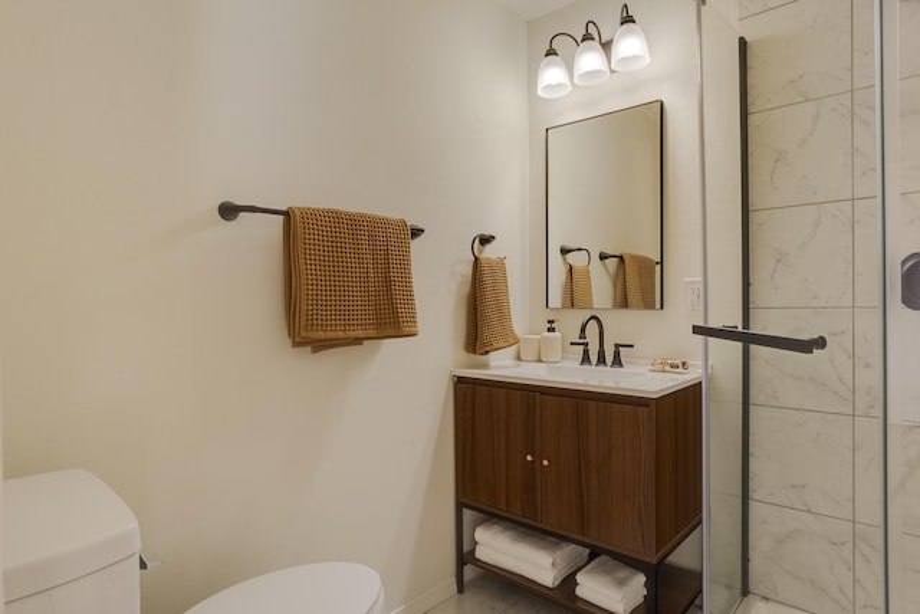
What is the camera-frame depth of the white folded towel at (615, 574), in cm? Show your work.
Edges: (583, 567), (645, 594)
Physical size parallel to the image plane ≈ 22.6 cm
Size in the image = √((645 − 583)² + (594 − 567)²) = 68 px
Focal length ≈ 530 px
Depth = focal length × physical size / size in the image = 530 × 22.6 / 68 = 176.1 cm
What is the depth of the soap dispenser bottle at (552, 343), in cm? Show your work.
Edges: (551, 318), (551, 363)
Physical size parallel to the image plane ≈ 19.7 cm
Size in the image = 363 − 318 = 45 px
Depth = focal length × physical size / size in the image = 530 × 19.7 / 45 = 232.0 cm
